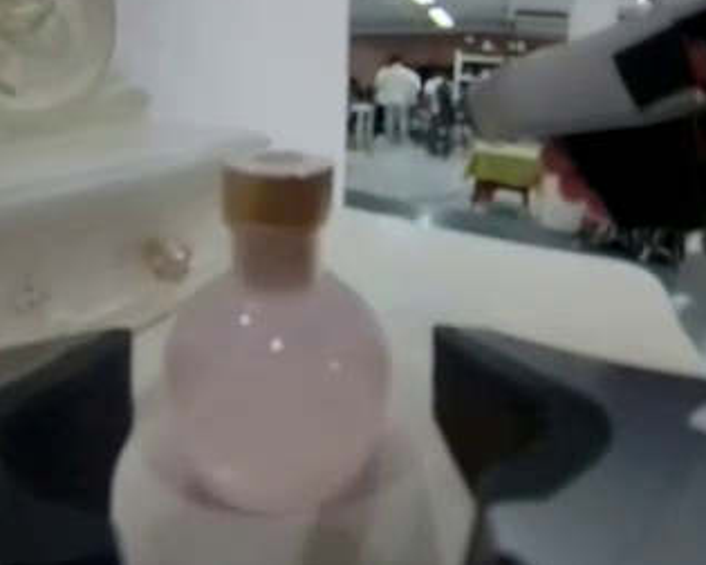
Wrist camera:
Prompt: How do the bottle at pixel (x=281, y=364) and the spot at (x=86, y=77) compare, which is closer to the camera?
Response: the bottle at pixel (x=281, y=364)

